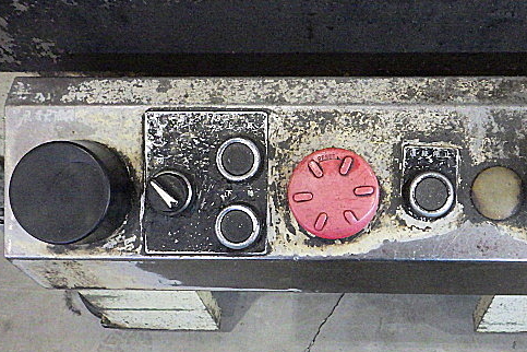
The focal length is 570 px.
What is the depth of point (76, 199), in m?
0.38
